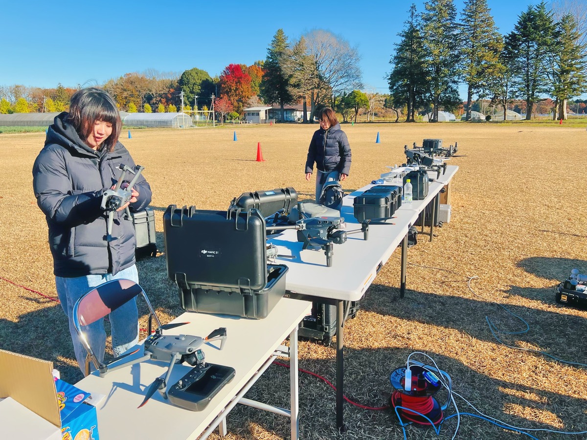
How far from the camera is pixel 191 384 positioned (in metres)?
1.40

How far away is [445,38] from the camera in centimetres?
4728

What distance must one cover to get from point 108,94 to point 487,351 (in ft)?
10.2

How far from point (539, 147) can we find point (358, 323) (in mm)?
18174

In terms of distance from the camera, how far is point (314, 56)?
179 feet

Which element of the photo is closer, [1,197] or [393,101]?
[1,197]

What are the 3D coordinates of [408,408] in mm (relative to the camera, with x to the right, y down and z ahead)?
(672, 1105, 2484)

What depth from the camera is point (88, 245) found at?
213 cm

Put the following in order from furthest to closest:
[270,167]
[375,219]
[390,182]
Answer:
[270,167], [390,182], [375,219]

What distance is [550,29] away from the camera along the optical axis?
43.0 meters

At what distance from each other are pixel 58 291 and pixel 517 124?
41583mm

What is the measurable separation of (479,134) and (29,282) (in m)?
28.4

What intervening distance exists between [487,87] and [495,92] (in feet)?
3.23

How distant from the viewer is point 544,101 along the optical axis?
70.4 metres

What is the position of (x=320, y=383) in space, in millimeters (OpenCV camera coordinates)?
(186, 1115, 2898)

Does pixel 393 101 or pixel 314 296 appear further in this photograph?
pixel 393 101

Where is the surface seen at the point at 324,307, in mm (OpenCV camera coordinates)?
(235, 660, 3203)

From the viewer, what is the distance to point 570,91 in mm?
42250

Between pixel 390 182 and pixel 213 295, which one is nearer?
pixel 213 295

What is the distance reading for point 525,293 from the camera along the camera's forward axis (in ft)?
13.9

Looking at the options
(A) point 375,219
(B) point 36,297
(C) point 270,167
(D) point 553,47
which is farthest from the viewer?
(D) point 553,47

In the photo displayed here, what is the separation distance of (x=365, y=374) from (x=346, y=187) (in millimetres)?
7042

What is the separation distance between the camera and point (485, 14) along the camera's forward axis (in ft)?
151
